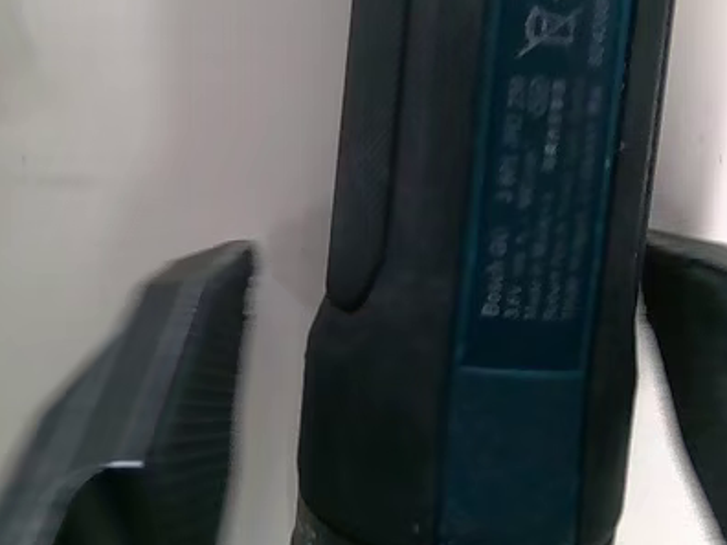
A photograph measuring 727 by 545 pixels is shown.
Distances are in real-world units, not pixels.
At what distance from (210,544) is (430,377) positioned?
3.0 centimetres

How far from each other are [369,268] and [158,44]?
5.0 cm

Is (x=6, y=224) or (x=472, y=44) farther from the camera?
(x=6, y=224)

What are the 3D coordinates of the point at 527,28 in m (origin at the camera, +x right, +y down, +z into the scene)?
(0.017, -0.025, 0.070)

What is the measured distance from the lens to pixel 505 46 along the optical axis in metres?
0.070

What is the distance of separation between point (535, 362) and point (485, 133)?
0.025m

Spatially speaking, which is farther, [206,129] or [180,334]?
[206,129]

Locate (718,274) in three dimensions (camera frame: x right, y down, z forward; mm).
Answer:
(40, 0, 79)

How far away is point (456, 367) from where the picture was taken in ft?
0.252

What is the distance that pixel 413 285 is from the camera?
7.7 centimetres

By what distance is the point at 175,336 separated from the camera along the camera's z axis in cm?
7.5

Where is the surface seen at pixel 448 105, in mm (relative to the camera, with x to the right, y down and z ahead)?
(9, -17, 72)

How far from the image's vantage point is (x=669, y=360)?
9.0 cm

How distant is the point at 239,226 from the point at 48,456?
4.9 centimetres

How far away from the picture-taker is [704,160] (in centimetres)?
10.4

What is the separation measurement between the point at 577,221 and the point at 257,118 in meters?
0.050

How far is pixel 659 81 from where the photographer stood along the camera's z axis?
0.076 meters

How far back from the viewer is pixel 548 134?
0.072 metres

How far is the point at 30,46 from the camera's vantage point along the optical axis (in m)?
0.104
